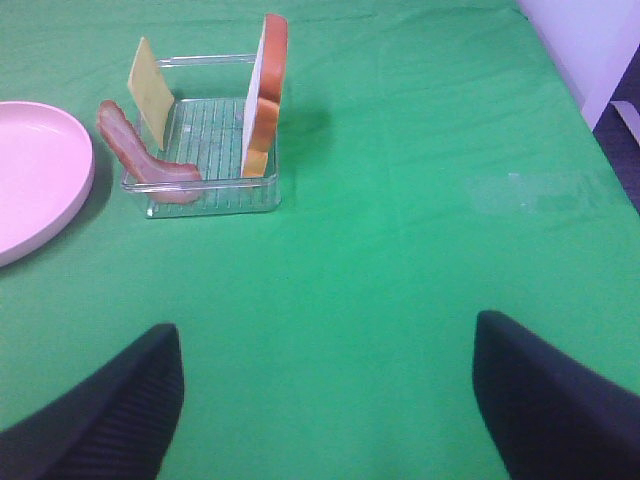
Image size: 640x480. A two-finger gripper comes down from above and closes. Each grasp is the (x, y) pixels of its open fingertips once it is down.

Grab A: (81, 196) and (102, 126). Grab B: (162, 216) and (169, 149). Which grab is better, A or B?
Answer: B

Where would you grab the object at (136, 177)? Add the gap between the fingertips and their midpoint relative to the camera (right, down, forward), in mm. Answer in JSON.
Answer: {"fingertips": [[188, 216], [202, 171]], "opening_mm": 56, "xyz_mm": [-115, -27, 463]}

